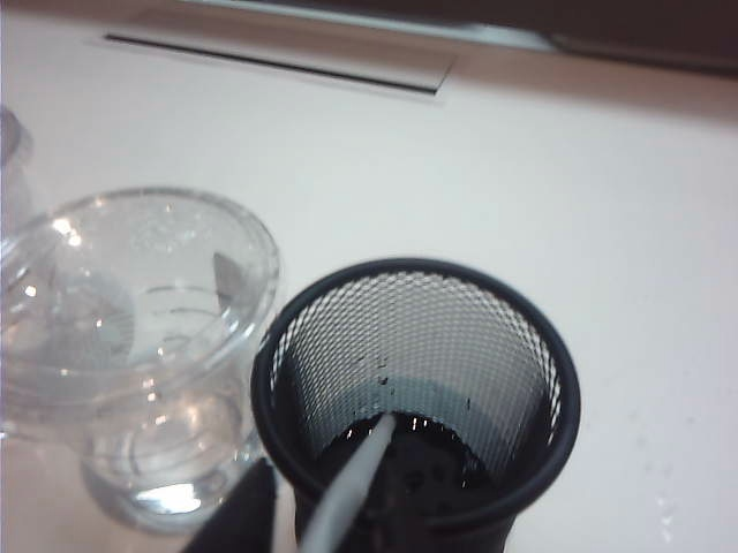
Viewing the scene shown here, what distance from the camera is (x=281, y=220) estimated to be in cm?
35.0

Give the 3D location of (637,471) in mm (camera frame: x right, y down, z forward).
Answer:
(114, 86, 231)

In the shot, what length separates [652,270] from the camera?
0.324m

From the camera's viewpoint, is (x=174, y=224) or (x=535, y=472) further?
(x=174, y=224)

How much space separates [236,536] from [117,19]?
2.263 feet

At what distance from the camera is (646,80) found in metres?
0.521

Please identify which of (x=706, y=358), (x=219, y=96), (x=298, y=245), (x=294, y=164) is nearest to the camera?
(x=706, y=358)

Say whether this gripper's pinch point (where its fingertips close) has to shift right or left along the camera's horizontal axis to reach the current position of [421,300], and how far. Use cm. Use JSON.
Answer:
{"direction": "right", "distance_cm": 2.5}

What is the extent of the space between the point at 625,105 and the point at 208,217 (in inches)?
17.22

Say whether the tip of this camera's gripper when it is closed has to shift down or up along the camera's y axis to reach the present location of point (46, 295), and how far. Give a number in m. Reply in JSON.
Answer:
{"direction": "up", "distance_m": 0.031}

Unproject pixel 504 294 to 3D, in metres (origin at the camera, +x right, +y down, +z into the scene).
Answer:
(0.041, 0.006, 0.169)

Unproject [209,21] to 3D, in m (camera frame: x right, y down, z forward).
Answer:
(-0.192, -0.293, 0.608)

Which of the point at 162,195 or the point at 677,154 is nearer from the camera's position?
the point at 162,195

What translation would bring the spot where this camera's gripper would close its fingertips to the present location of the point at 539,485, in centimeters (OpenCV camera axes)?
(4.8, 1.3, 3.0)

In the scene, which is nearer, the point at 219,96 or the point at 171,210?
the point at 171,210

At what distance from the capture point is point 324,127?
44.1 centimetres

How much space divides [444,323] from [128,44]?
0.534 m

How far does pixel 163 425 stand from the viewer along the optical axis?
15.7 centimetres

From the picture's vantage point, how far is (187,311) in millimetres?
173

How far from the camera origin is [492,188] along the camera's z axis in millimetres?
382

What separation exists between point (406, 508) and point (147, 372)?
0.082 meters

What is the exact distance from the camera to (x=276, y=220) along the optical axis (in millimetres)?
350

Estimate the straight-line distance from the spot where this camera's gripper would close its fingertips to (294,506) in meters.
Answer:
0.134

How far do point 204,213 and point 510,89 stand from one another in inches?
15.83

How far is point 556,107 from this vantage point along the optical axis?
1.556ft

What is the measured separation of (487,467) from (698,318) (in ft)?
0.552

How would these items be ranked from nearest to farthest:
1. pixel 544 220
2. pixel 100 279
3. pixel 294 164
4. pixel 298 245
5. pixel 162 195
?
1. pixel 100 279
2. pixel 162 195
3. pixel 298 245
4. pixel 544 220
5. pixel 294 164
